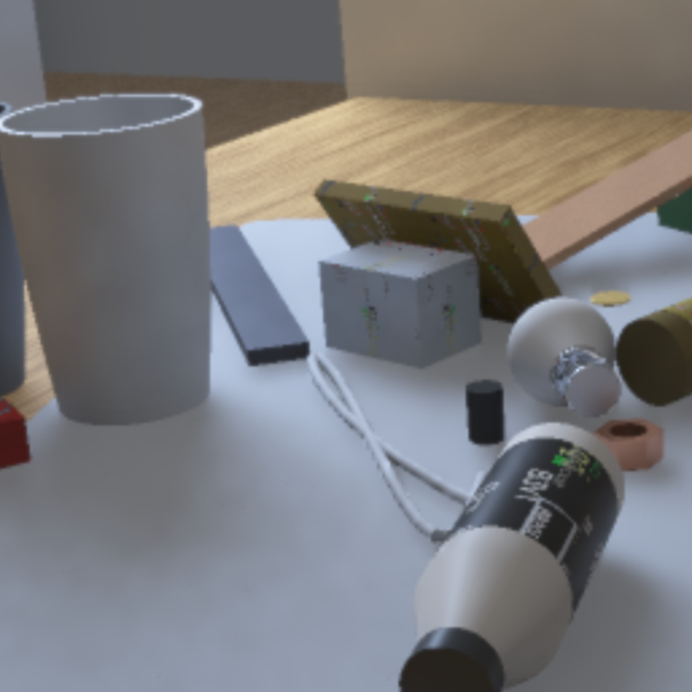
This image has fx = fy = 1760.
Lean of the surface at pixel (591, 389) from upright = 0°
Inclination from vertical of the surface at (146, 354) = 6°
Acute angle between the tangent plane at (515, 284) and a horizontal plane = 56°
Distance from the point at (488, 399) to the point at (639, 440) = 0.074 m
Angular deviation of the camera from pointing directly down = 72°
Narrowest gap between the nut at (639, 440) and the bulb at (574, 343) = 0.006 m
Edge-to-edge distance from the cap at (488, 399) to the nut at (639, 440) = 0.048 m
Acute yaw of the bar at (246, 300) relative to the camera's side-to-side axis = 78°
